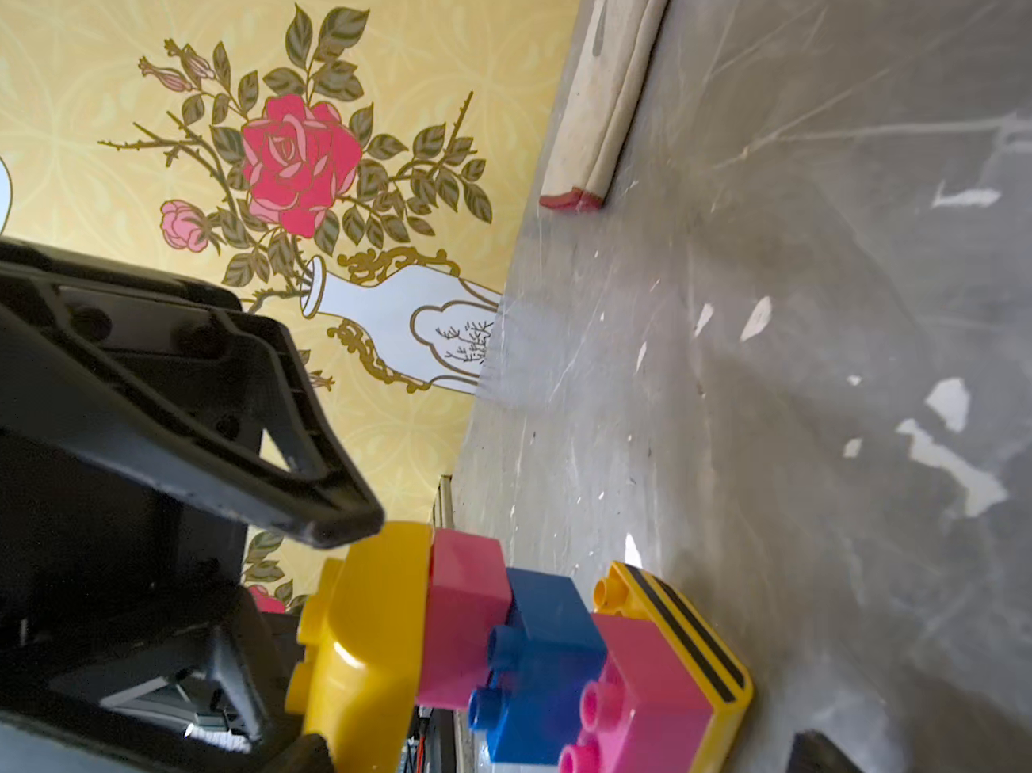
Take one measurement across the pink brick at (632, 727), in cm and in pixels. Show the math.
Real size ≈ 2.3 cm
Opposite edges: (581, 716), (699, 743)
Apparent size = √((699 − 581)² + (743 − 716)²) = 121 px
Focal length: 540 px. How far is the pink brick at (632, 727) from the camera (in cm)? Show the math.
Distance from the camera = focal length × real size / apparent size = 540 × 2.3 / 121 = 10.3 cm
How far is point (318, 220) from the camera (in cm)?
55.6
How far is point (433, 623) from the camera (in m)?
0.111
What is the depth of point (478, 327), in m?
0.628
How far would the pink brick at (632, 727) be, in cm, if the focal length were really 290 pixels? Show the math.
Distance from the camera = focal length × real size / apparent size = 290 × 2.3 / 121 = 5.5 cm
